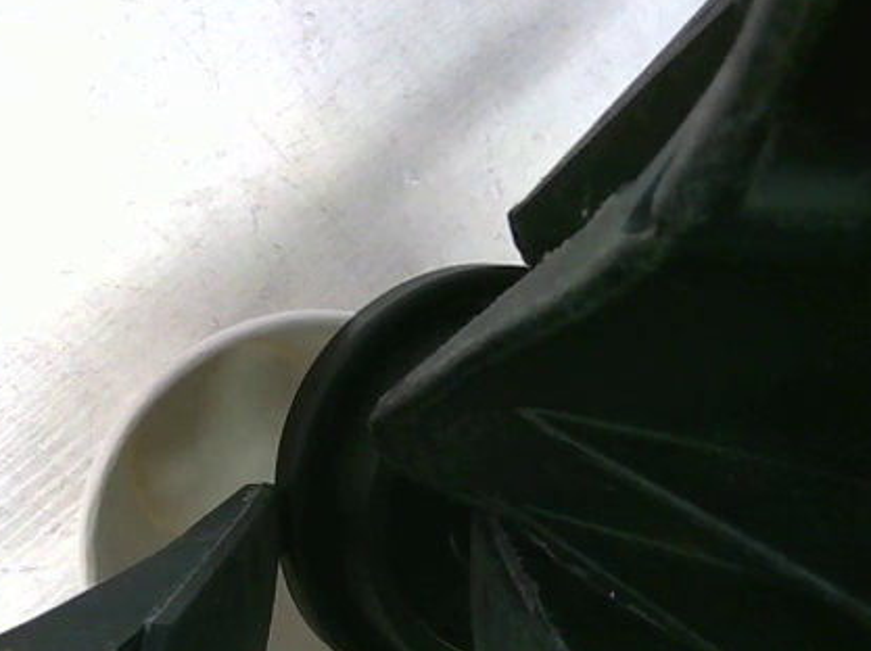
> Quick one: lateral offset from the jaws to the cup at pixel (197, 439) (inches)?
2.1 left
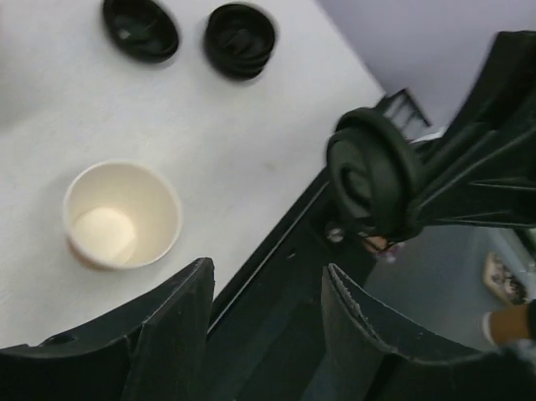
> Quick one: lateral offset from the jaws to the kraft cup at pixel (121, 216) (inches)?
5.9 left
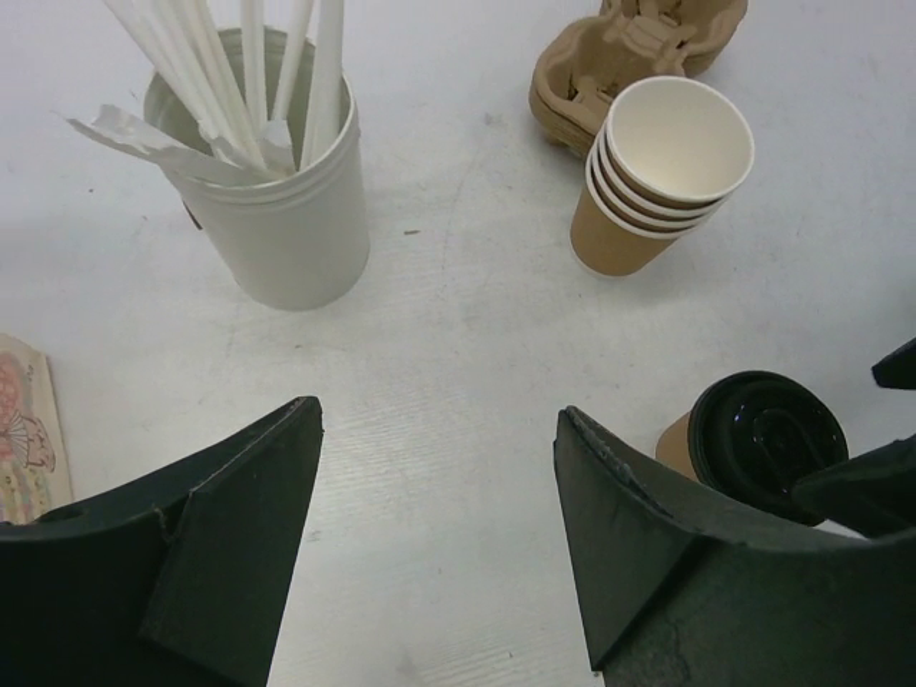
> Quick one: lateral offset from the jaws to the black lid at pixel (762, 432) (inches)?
6.7 right
